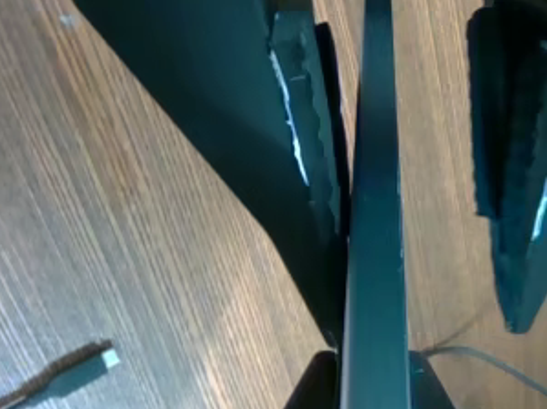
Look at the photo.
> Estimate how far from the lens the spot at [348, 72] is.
Approx. 13.7 inches
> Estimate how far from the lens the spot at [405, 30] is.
Approx. 14.3 inches
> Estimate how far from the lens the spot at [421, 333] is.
Approx. 17.4 inches
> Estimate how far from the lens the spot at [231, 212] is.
Approx. 12.8 inches
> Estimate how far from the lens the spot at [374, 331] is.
Approx. 3.1 inches
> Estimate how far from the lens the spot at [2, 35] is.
Approx. 9.9 inches
